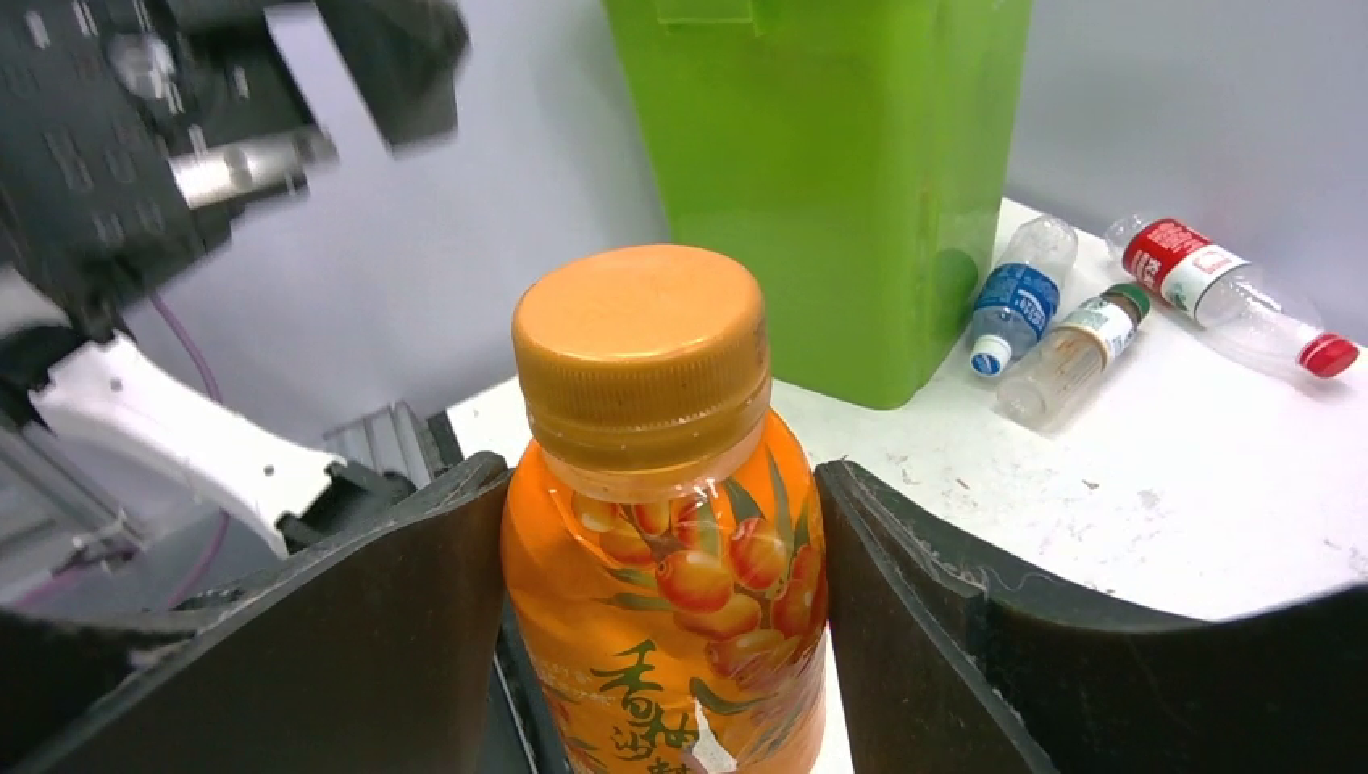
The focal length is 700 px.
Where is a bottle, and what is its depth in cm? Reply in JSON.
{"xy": [662, 539], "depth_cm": 10.4}
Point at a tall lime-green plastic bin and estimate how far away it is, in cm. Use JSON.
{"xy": [828, 105], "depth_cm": 45.4}
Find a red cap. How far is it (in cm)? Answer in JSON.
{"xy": [1331, 353], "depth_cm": 52.9}
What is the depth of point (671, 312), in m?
0.10
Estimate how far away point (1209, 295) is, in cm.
59.8
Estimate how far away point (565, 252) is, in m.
0.77
